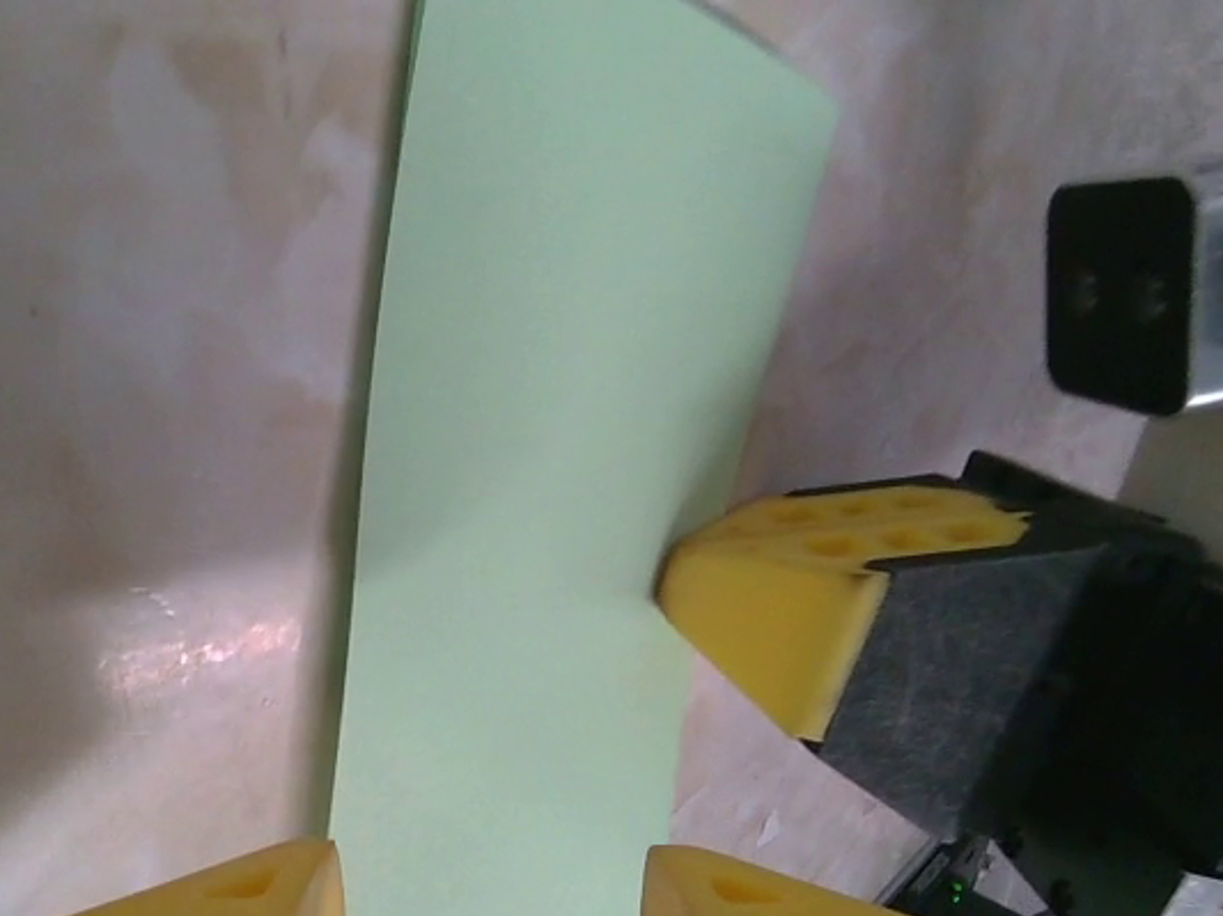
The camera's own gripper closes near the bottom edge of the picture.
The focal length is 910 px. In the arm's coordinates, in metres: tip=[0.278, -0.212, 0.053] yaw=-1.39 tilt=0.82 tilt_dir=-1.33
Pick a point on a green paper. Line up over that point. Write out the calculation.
Green paper: at (609, 166)
Spot straight below the gripper: (271, 737)
Offset right in the image ~ 0.064 m
Offset up in the image ~ 0.070 m
Image right, in the arm's axes = (cos(yaw), sin(yaw)) = (cos(-1.39), sin(-1.39)) = (0.180, -0.984)
Image up, in the arm's axes = (-sin(yaw), cos(yaw)) = (0.984, 0.180)
Move = offset right * image right + offset up * image up = 0.064 * (0.180, -0.984) + 0.070 * (0.984, 0.180) = (0.080, -0.050) m
Goal = tip + move = (0.278, -0.212) + (0.080, -0.050) = (0.358, -0.262) m
Distance to move = sqrt(0.080**2 + (-0.050)**2) = 0.094 m
Lined up already (within 0.02 m)? 0.094 >= 0.02, so no
